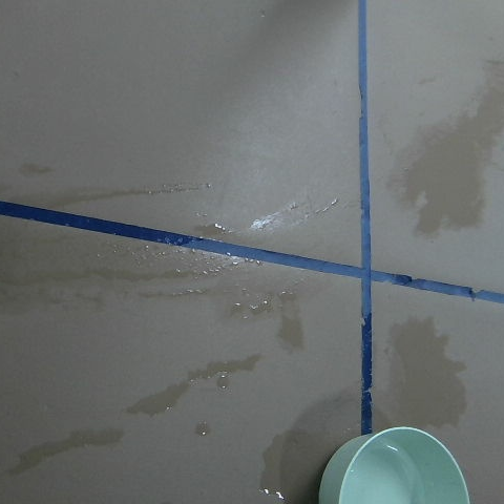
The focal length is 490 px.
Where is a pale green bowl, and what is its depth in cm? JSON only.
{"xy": [397, 468], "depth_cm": 40.5}
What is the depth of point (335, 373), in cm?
41.2
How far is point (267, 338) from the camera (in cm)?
39.7
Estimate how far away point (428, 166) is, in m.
0.500
